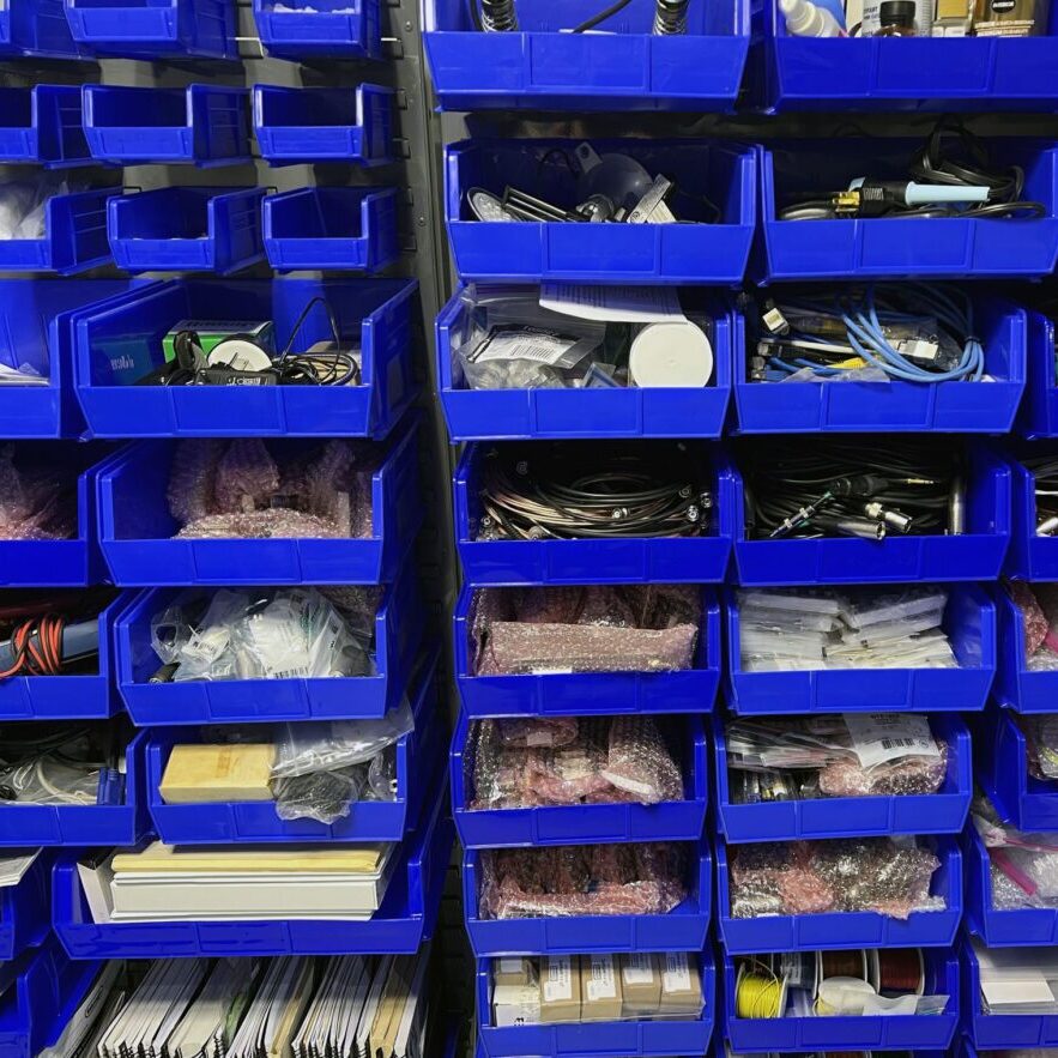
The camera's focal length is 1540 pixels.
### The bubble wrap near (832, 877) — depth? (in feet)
5.8

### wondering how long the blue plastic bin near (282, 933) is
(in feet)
1.4

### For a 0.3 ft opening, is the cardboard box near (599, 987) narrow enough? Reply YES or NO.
YES

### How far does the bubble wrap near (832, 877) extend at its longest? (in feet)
0.8

